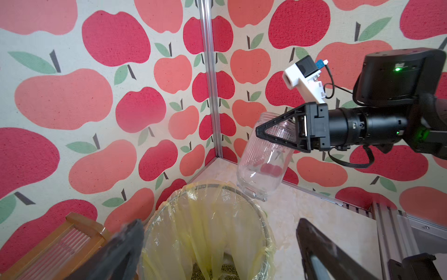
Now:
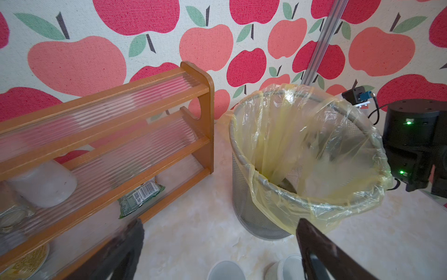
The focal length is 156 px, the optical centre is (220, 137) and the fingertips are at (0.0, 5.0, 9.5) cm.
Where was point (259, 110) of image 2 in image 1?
[170, 219]
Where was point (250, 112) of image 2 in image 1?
[161, 229]
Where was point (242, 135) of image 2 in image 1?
[161, 259]
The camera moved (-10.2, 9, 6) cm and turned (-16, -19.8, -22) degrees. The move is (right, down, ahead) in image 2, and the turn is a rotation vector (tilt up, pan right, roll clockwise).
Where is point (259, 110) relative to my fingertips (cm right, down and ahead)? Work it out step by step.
Same point in image 1: (170, 219)
Lens distortion: small
Without the rotation = (170, 219) rotated by (16, 19.8, 22) degrees = (211, 155)
Disparity in x = 211 - 259 = -48 px
Pixels from centre = 211 - 220 = -9 px
Depth = (focal length × move right - pixels from centre × move ahead) / disparity = (156 × (-10.2) - (-9) × 6) / (-48) = (-1591.2 - (-54)) / (-48) = -1537.2 / (-48) = 32.0 cm
Right of the camera ≈ 8.0 cm
Down from the camera ≈ -5.2 cm
Offset = (right, down, depth) - fingertips = (8.0, -5.2, 32.0) - (0.0, 5.0, 9.5) = (8.0, -10.2, 22.5) cm
Between the fingers? no
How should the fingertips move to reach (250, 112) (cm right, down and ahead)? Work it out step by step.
Same point in image 1: (161, 229)
Lens distortion: small
Without the rotation = (161, 229) rotated by (16, 19.8, 22) degrees = (202, 159)
Disparity in x = 202 - 250 = -48 px
Pixels from centre = 202 - 220 = -18 px
Depth = (focal length × move right - pixels from centre × move ahead) / disparity = (156 × (-10.2) - (-18) × 6) / (-48) = (-1591.2 - (-108)) / (-48) = -1483.2 / (-48) = 30.9 cm
Right of the camera ≈ 5.8 cm
Down from the camera ≈ -4.5 cm
Offset = (right, down, depth) - fingertips = (5.8, -4.5, 30.9) - (0.0, 5.0, 9.5) = (5.8, -9.5, 21.4) cm
Between the fingers? no
